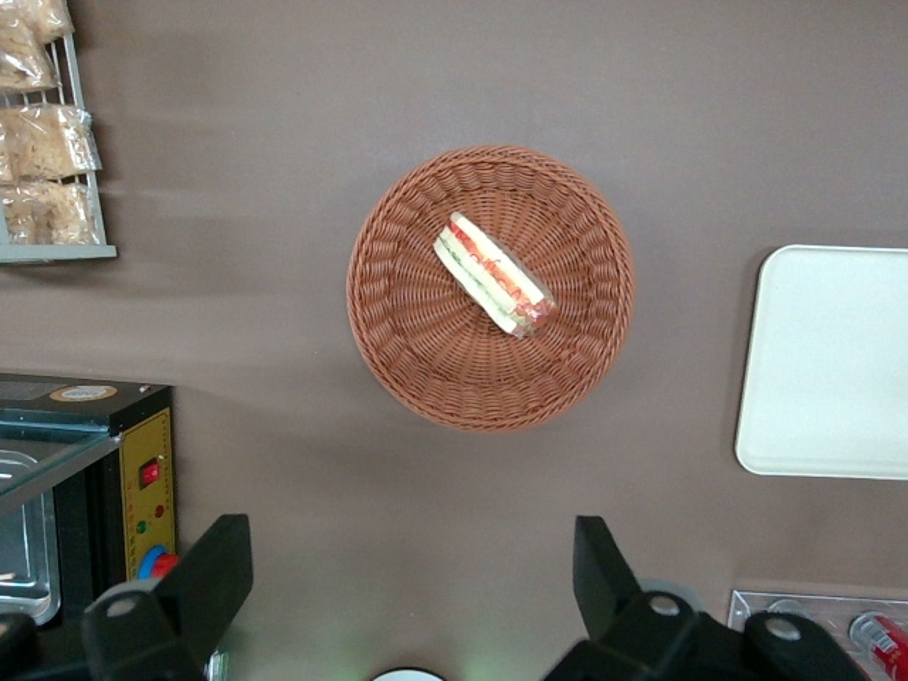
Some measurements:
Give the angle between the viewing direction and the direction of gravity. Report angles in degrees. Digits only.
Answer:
10
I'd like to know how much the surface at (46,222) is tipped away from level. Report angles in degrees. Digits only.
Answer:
19
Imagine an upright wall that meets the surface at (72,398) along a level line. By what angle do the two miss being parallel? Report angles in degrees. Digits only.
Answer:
1
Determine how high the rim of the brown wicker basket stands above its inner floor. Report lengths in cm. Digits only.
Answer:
4.8
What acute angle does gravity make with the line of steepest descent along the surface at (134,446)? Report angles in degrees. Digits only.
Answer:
2
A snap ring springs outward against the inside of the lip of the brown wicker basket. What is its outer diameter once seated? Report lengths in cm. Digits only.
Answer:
27.5
